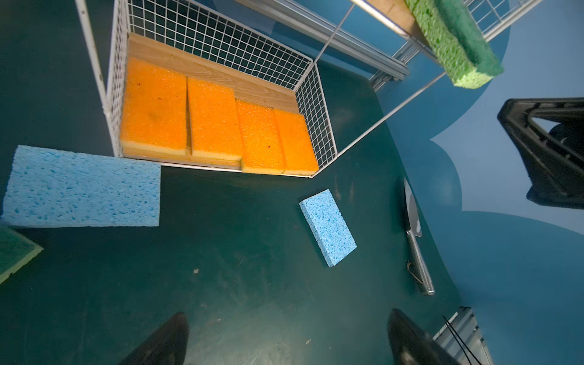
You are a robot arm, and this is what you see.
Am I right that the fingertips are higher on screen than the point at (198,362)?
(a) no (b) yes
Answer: b
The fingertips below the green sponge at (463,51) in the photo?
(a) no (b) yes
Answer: b
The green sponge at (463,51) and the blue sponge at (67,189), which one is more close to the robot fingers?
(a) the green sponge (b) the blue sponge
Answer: a
